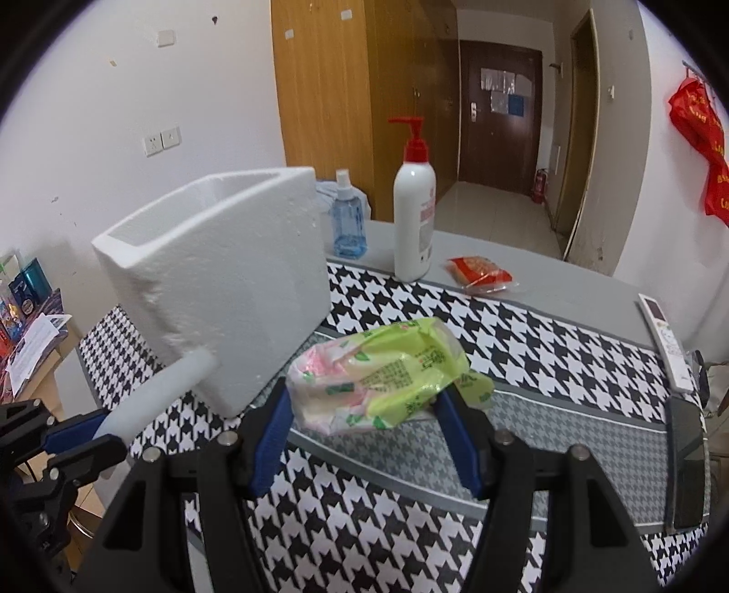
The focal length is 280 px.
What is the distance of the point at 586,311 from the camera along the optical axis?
0.283 metres

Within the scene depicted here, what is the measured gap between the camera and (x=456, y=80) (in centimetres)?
229.2

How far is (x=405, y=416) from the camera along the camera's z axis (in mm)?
102

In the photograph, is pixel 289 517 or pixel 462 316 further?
pixel 462 316

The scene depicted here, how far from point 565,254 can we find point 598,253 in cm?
62.0

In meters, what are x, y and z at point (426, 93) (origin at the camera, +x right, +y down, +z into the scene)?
(0.463, -1.639, 1.610)

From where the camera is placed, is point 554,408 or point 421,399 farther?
point 554,408

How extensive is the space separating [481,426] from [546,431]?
16.5 cm

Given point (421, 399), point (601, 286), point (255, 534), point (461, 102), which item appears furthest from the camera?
point (461, 102)

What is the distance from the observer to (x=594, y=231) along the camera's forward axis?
1141 mm

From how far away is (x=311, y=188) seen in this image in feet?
0.706

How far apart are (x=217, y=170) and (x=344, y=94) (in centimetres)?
72.2

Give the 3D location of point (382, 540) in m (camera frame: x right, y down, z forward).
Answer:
(0.011, 0.149, 0.136)

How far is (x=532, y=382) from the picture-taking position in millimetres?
219

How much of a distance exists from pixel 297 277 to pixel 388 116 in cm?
144.0

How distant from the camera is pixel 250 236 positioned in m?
0.175

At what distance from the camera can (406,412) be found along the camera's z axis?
0.101 metres

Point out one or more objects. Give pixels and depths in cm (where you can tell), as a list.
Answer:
- foam box [219, 292]: 16.4 cm
- red-pump white bottle [415, 210]: 28.3 cm
- blue spray bottle [349, 224]: 36.9 cm
- remote [665, 338]
- red snack packet [479, 272]: 31.6 cm
